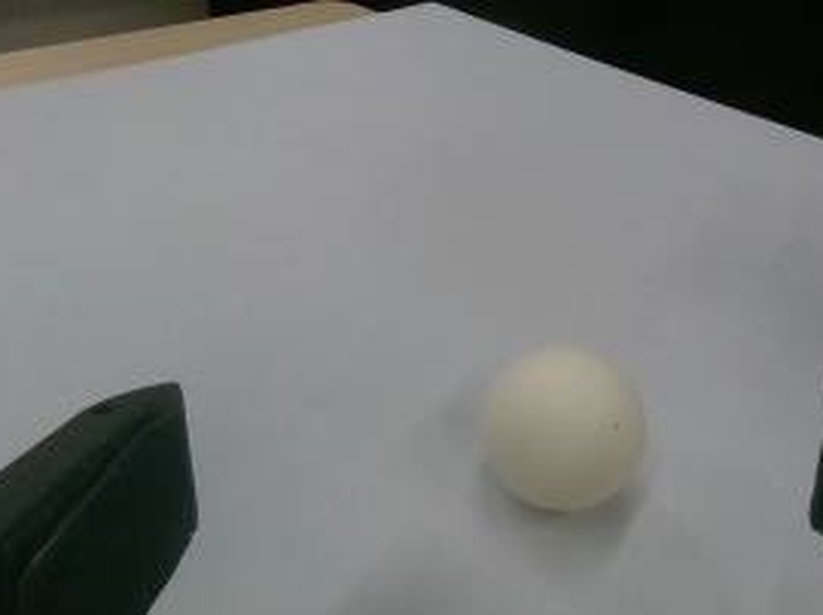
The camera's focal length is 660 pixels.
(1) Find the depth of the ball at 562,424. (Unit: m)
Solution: 0.146 m.
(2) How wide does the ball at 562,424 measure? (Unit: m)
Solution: 0.037 m.
